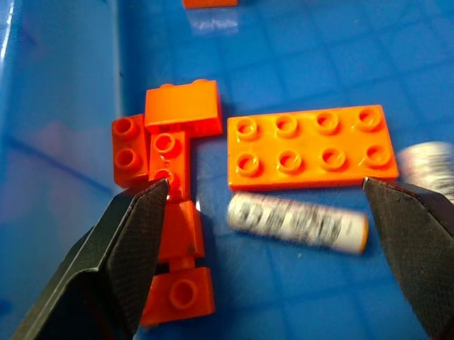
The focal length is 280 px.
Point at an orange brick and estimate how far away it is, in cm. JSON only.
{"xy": [323, 148], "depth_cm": 10.7}
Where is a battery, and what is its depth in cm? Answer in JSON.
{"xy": [305, 223], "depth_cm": 10.0}
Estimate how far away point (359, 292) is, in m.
0.098
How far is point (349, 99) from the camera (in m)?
0.125
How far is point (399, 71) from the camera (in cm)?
12.8
